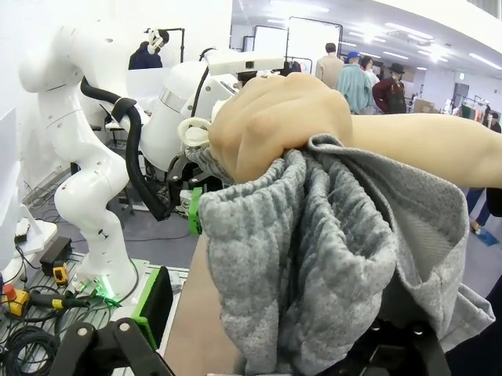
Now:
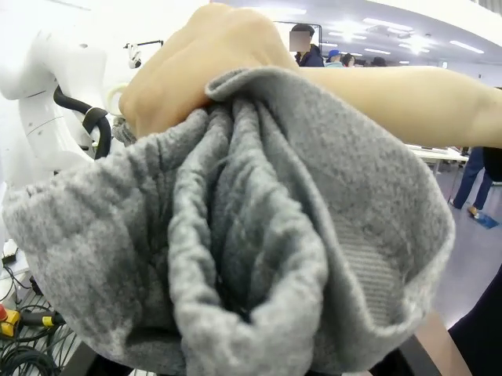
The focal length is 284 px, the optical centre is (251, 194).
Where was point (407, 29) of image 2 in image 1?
[427, 37]
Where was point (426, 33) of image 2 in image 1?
[446, 43]
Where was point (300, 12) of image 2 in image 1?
[322, 10]
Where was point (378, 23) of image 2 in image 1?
[399, 28]
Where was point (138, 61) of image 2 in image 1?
[158, 47]
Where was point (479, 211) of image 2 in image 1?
[481, 227]
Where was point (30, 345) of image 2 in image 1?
[38, 325]
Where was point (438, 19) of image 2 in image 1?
[459, 31]
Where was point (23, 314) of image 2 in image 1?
[32, 295]
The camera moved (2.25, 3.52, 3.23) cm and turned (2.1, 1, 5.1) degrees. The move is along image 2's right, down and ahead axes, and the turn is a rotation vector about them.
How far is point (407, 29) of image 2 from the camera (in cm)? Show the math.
Match in image 1: (427, 37)
Lens distortion: too large to triangulate
Depth by eye ~ 407.4 cm
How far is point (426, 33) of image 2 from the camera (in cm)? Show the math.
Match in image 1: (446, 43)
Lens distortion: too large to triangulate
Depth by eye ~ 398.4 cm
